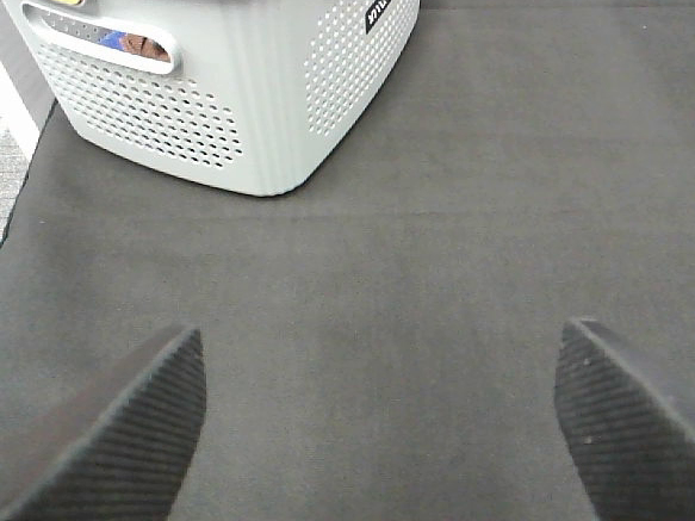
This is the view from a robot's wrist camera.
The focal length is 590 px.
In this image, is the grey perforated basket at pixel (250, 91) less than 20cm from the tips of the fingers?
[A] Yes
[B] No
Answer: B
